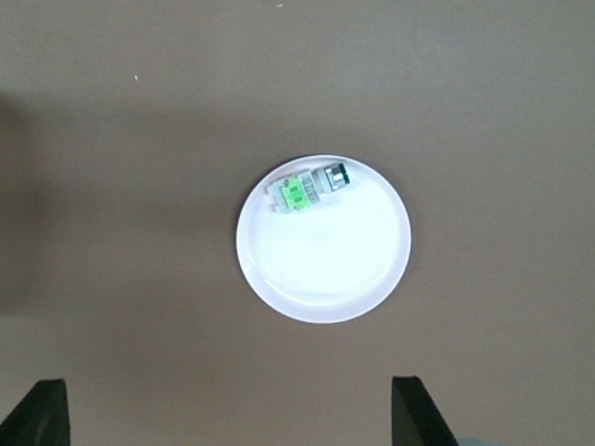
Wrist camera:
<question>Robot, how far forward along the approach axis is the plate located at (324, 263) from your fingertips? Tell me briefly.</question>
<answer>435 mm.</answer>
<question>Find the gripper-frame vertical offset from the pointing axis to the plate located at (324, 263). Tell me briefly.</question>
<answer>Move 74 mm down.</answer>
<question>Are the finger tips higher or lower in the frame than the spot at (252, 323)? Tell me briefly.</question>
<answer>The finger tips are lower in the frame.</answer>
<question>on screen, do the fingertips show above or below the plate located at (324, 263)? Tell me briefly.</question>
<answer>The fingertips appear below the plate located at (324, 263) in the picture.</answer>
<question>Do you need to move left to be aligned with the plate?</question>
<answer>nope</answer>
